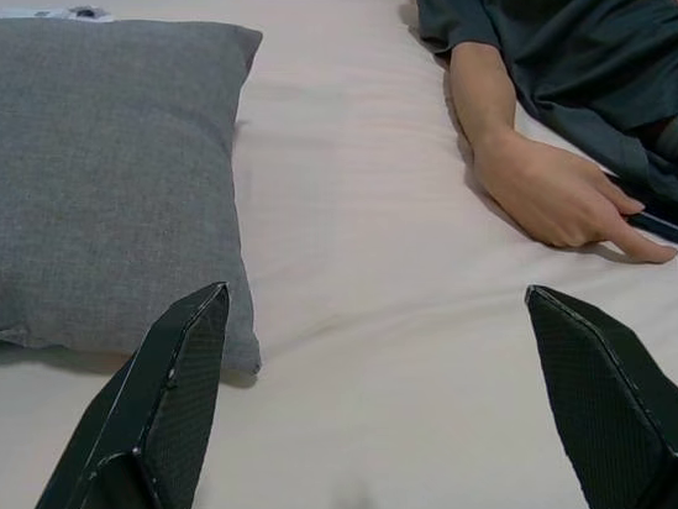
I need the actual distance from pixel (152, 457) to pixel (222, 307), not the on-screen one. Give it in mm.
42

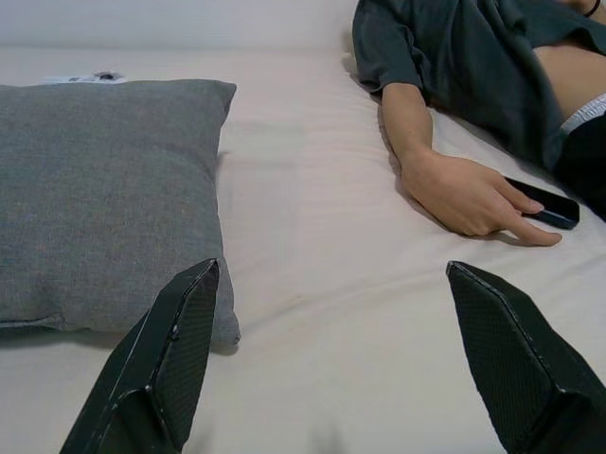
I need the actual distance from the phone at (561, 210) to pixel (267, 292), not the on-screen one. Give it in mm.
355

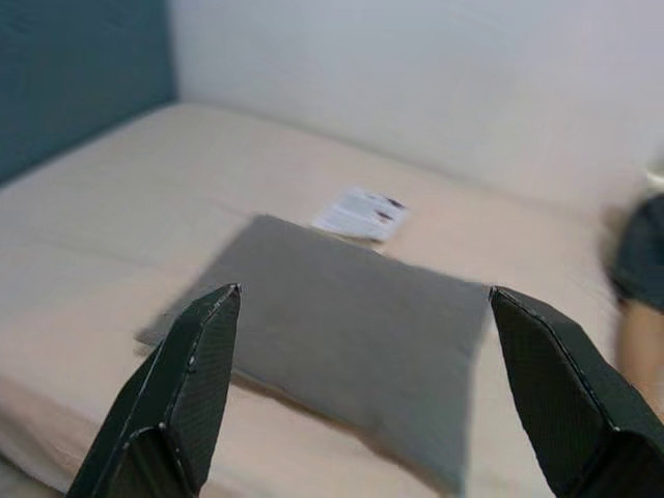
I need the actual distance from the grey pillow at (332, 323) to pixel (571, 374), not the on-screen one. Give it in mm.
430

